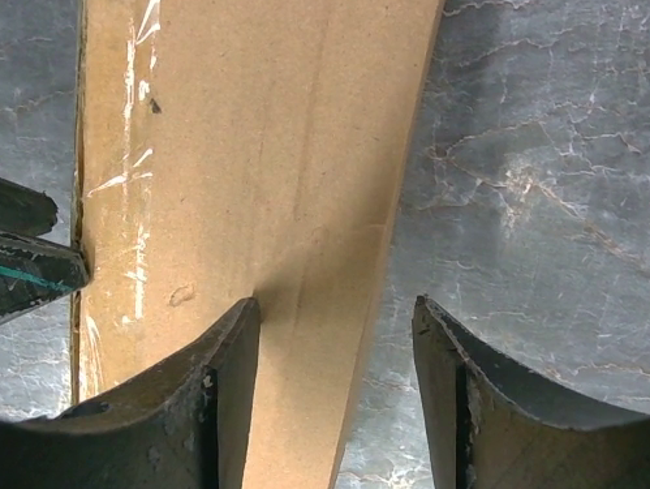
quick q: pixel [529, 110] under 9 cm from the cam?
No.

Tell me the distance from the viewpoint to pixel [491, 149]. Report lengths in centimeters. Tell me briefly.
Pixel [491, 149] lies at roughly 17.0 cm from the camera.

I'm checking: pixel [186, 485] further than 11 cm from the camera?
No.

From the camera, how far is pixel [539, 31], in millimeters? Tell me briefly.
Measured from the camera, pixel [539, 31] is 157 mm away.

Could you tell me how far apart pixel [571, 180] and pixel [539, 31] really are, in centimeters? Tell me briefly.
The estimated distance from pixel [539, 31] to pixel [571, 180] is 4.9 cm.

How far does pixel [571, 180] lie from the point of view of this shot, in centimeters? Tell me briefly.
Measured from the camera, pixel [571, 180] is 16.7 cm away.

